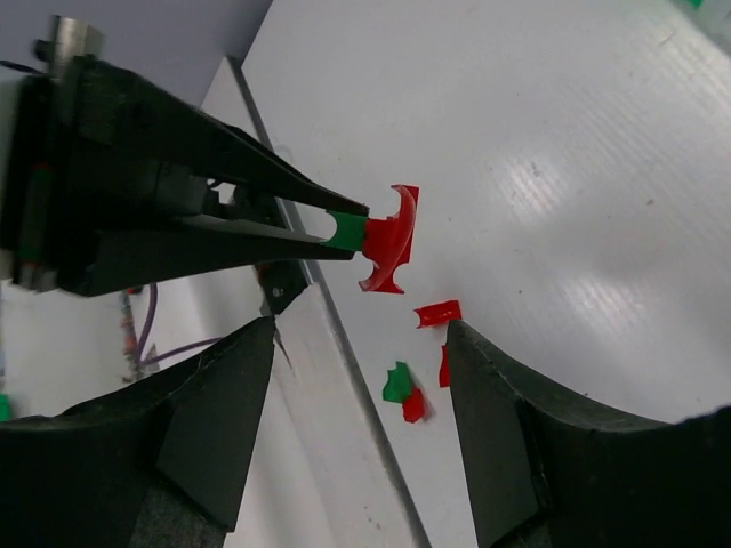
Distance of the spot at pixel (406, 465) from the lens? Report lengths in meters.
0.39m
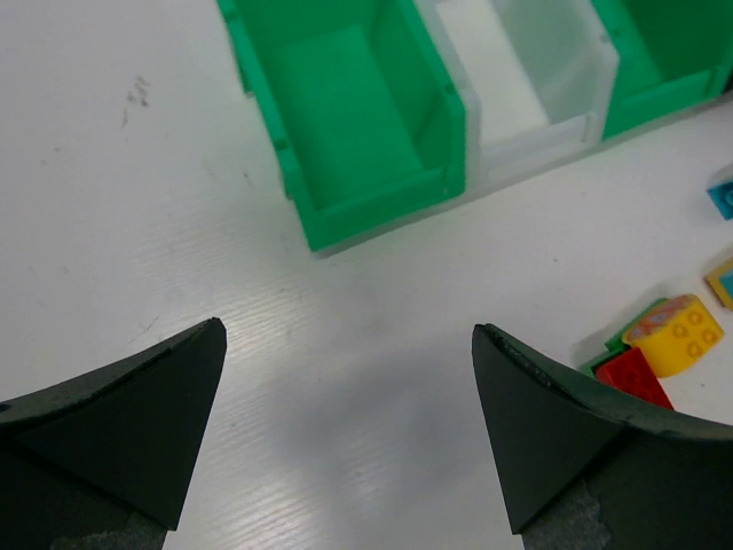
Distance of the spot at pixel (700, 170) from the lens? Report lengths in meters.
0.39m
